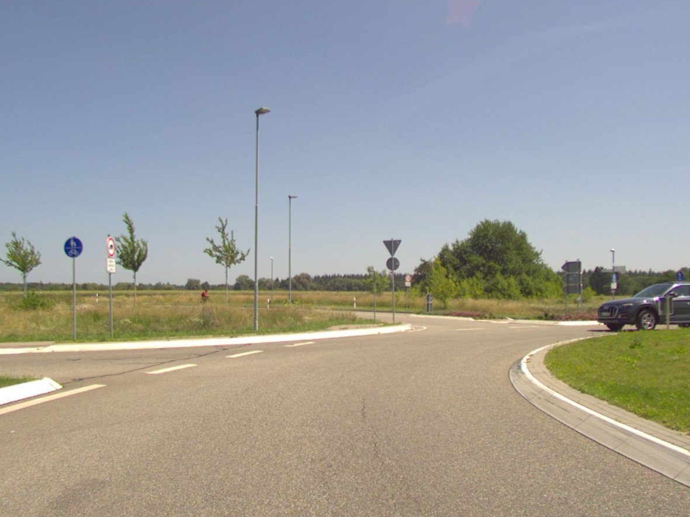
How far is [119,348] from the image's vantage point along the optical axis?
1574 cm

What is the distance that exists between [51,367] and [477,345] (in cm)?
1059

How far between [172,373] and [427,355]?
18.8 ft

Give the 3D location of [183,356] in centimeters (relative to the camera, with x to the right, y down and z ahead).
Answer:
(-384, 226, 1349)

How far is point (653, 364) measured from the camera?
9172 millimetres

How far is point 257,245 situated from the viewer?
22.3m

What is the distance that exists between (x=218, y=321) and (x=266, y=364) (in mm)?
11164

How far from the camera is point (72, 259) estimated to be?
1659cm

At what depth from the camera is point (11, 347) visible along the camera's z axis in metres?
16.3

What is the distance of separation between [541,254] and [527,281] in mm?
5993

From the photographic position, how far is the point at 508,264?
72773mm

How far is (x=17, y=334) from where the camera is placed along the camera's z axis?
20.2 meters

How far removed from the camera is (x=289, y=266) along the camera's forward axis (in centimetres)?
4040

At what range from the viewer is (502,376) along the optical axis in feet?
32.1

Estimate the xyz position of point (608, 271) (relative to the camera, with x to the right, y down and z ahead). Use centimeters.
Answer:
(1949, 96, 4482)

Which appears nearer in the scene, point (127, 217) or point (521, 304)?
point (127, 217)

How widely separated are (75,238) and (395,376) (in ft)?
37.1

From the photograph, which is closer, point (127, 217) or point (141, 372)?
point (141, 372)

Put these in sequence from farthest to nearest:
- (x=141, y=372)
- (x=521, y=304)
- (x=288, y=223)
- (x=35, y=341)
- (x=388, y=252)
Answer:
1. (x=521, y=304)
2. (x=288, y=223)
3. (x=388, y=252)
4. (x=35, y=341)
5. (x=141, y=372)

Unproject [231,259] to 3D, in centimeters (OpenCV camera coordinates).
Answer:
(-710, 4, 3585)

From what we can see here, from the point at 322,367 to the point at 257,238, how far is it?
38.5 ft

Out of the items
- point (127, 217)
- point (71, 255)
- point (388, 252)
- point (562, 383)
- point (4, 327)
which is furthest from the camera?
point (127, 217)

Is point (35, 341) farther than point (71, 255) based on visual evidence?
Yes
